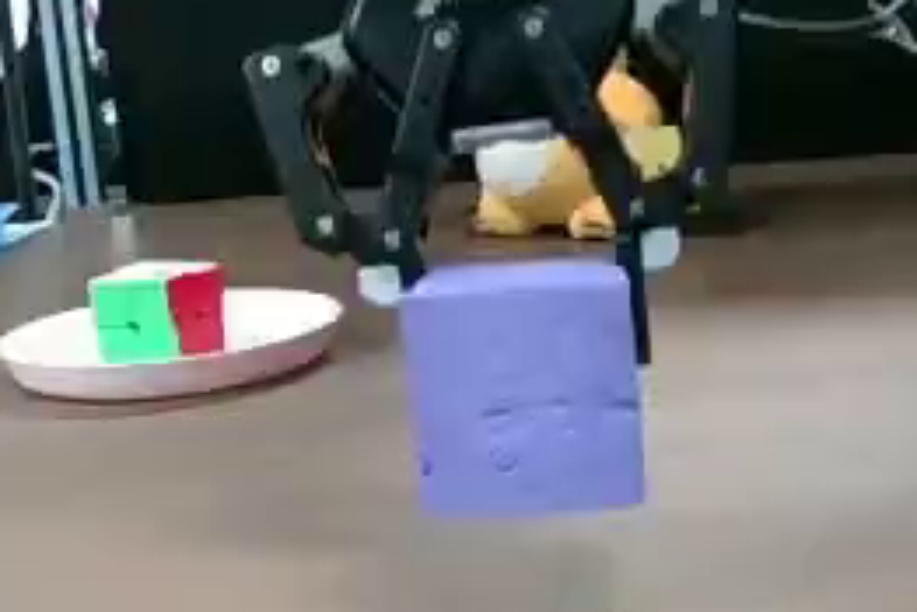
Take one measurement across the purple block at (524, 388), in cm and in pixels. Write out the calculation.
Real size ≈ 5.5 cm
Edge pixels: (410, 399), (637, 378)
Size in pixels = √((637 − 410)² + (399 − 378)²) = 228 px
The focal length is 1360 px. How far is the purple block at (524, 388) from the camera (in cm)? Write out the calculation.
Depth = focal length × real size / size in pixels = 1360 × 5.5 / 228 = 32.8 cm
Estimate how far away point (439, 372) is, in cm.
33.0
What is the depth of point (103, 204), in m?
1.58
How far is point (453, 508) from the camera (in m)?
0.34
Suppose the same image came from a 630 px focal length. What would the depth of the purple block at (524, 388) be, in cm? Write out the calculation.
Depth = focal length × real size / size in pixels = 630 × 5.5 / 228 = 15.2 cm
